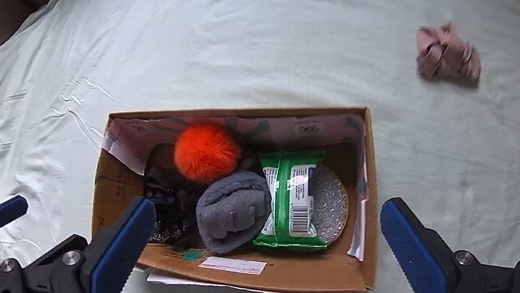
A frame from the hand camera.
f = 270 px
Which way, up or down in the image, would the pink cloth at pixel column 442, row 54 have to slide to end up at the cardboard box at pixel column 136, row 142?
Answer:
down
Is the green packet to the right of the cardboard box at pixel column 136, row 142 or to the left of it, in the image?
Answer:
right
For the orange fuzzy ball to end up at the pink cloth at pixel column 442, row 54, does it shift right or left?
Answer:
right
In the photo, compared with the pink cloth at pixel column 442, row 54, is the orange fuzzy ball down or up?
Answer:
down
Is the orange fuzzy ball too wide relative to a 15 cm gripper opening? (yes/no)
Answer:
no
